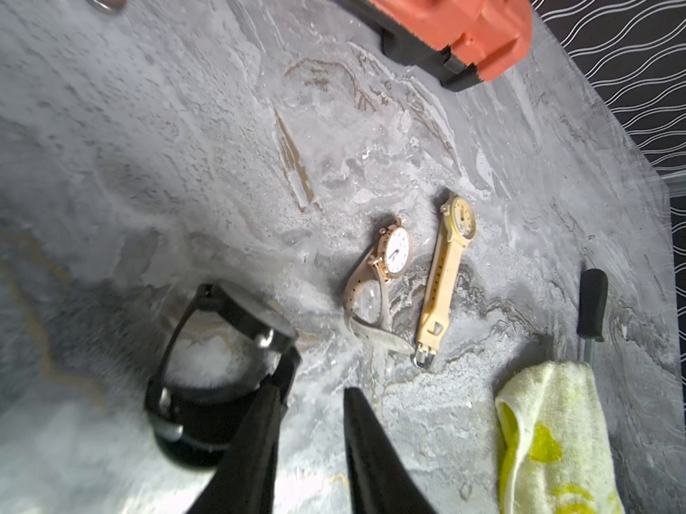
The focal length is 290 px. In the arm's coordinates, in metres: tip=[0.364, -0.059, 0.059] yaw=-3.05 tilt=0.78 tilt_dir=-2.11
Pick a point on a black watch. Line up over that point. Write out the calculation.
Black watch: pixel (176, 418)
Where the gripper would land: (279, 380)
Error right in the image ≈ -0.039 m
Error up in the image ≈ -0.007 m
Image right, in the arm's axes = (cos(yaw), sin(yaw)) = (cos(-3.05), sin(-3.05)) = (-0.996, -0.091)
Image up, in the arm's axes = (-sin(yaw), cos(yaw)) = (0.091, -0.996)
Move = error right × image right + error up × image up = -0.039 × (-0.996, -0.091) + (-0.007) × (0.091, -0.996) = (0.038, 0.011) m
Goal = tip + move = (0.364, -0.059) + (0.038, 0.011) = (0.402, -0.048) m
Length of the move = √(0.038² + 0.011²) = 0.040 m
Lined up already (within 0.02 m)? 0.040 ≥ 0.02, so no
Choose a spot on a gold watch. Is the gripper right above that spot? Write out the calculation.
Gold watch: pixel (392, 252)
Where the gripper would land: (279, 380)
Error right in the image ≈ 0.077 m
Error up in the image ≈ 0.055 m
Image right, in the arm's axes = (cos(yaw), sin(yaw)) = (cos(-3.05), sin(-3.05)) = (-0.996, -0.091)
Image up, in the arm's axes = (-sin(yaw), cos(yaw)) = (0.091, -0.996)
Move = error right × image right + error up × image up = 0.077 × (-0.996, -0.091) + 0.055 × (0.091, -0.996) = (-0.072, -0.062) m
Goal = tip + move = (0.364, -0.059) + (-0.072, -0.062) = (0.292, -0.121) m
Length of the move = √((-0.072)² + (-0.062)²) = 0.095 m
Lined up (within 0.02 m)? 0.095 ≥ 0.02, so no
